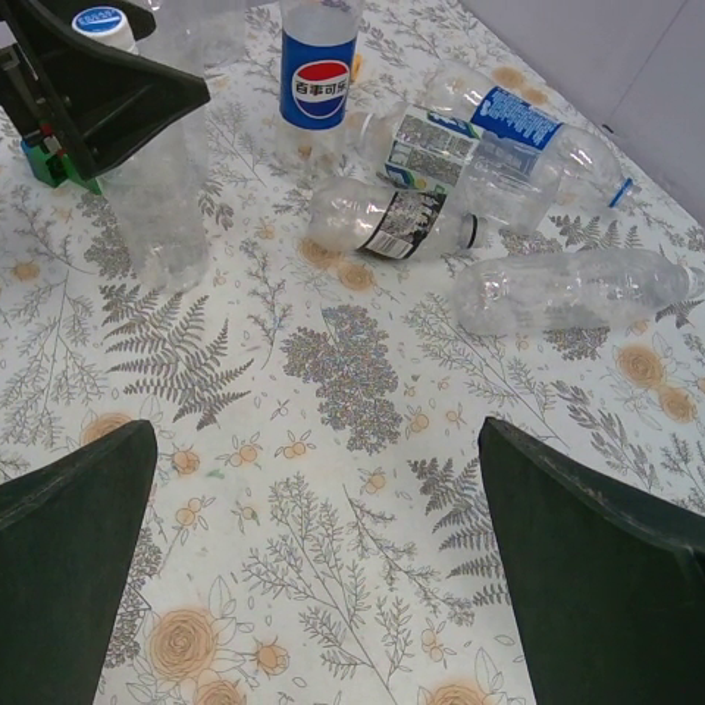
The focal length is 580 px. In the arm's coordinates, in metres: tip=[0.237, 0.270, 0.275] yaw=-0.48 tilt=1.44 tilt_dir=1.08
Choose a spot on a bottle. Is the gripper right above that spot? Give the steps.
Bottle: pixel (588, 287)
Where the gripper would land: (286, 606)
Gap right in the image ≈ 0.232 m
Gap up in the image ≈ 0.235 m
Image right, in the arm's axes = (cos(yaw), sin(yaw)) = (cos(-0.48), sin(-0.48)) = (0.887, -0.462)
Image up, in the arm's axes = (-sin(yaw), cos(yaw)) = (0.462, 0.887)
Move = gap right × image right + gap up × image up = 0.232 × (0.887, -0.462) + 0.235 × (0.462, 0.887) = (0.314, 0.101) m
New position = tip + move = (0.237, 0.270) + (0.314, 0.101) = (0.551, 0.371) m
Distance to move = √(0.314² + 0.101²) = 0.330 m
Lined up (within 0.02 m)? 0.330 ≥ 0.02, so no
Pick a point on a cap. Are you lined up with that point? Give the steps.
Cap: pixel (102, 22)
Where the gripper would land: (286, 606)
Gap right in the image ≈ -0.115 m
Gap up in the image ≈ 0.251 m
Image right, in the arm's axes = (cos(yaw), sin(yaw)) = (cos(-0.48), sin(-0.48)) = (0.887, -0.462)
Image up, in the arm's axes = (-sin(yaw), cos(yaw)) = (0.462, 0.887)
Move = gap right × image right + gap up × image up = -0.115 × (0.887, -0.462) + 0.251 × (0.462, 0.887) = (0.014, 0.276) m
New position = tip + move = (0.237, 0.270) + (0.014, 0.276) = (0.251, 0.546) m
Distance to move = √(0.014² + 0.276²) = 0.276 m
Lined up (within 0.02 m)? 0.276 ≥ 0.02, so no
